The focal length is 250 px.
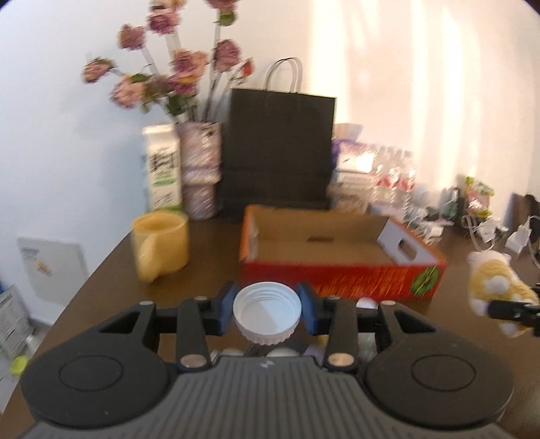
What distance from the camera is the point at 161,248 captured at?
0.36 m

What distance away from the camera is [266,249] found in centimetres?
50.1

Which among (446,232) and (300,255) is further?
(446,232)

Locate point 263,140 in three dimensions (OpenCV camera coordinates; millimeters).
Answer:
(-11, -197, 567)

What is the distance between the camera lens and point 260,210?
1.715 ft

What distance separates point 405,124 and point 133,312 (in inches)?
33.27

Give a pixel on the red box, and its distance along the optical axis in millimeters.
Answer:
(337, 256), 495 millimeters

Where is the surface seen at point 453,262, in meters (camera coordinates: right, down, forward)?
(0.442, 0.090, 0.480)

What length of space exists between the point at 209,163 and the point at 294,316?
511 millimetres

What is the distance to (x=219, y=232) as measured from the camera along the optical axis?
0.56 m

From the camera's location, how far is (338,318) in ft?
0.27

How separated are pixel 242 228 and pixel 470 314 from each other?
0.52m

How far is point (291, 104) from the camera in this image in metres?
0.54

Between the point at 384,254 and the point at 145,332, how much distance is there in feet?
1.75

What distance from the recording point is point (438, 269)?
33.4 centimetres

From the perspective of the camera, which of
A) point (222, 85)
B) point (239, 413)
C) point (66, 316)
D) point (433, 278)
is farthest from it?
point (222, 85)

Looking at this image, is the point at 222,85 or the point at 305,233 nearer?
the point at 305,233

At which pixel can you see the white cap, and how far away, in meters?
[267, 312], 0.126 meters

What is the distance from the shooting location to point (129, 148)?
640 millimetres
